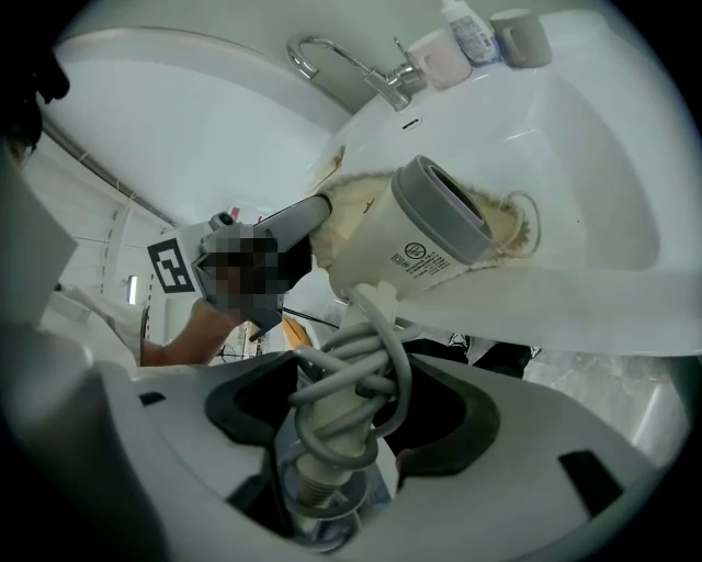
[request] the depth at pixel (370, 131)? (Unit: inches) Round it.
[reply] About 14 in.
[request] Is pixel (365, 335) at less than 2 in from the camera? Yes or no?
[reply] No.
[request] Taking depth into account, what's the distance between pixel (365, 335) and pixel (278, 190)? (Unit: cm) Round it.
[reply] About 104 cm.
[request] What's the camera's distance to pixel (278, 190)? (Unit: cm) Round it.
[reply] About 86 cm.
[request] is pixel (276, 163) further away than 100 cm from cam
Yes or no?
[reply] No.
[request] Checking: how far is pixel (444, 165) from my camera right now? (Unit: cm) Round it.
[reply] About 31 cm.
